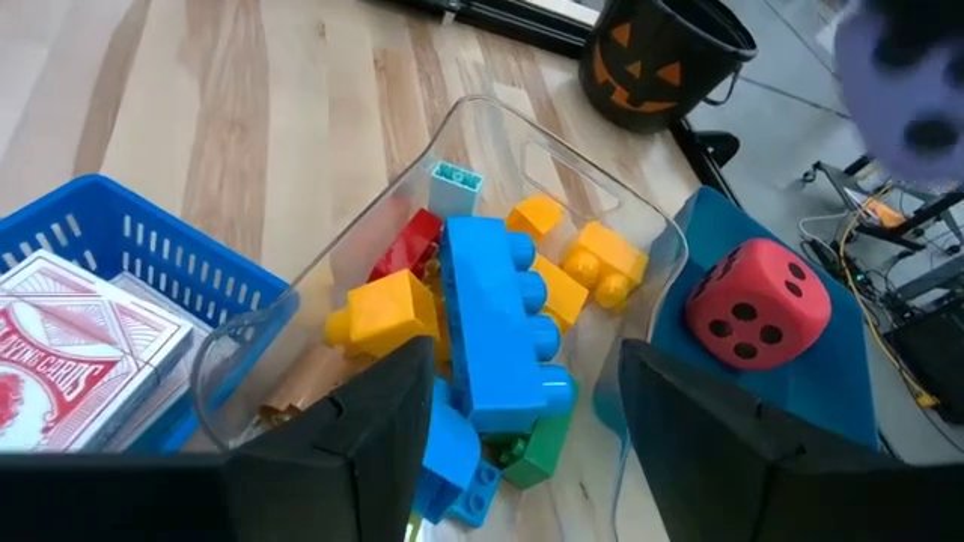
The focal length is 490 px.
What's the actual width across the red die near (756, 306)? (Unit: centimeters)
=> 10.5 cm
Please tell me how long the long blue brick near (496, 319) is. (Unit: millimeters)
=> 129 mm
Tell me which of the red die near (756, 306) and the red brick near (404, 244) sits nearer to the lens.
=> the red brick
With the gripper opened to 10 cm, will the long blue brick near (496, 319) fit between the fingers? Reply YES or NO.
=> YES
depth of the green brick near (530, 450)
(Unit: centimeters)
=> 26.2 cm
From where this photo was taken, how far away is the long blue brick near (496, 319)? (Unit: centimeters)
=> 26.5 cm
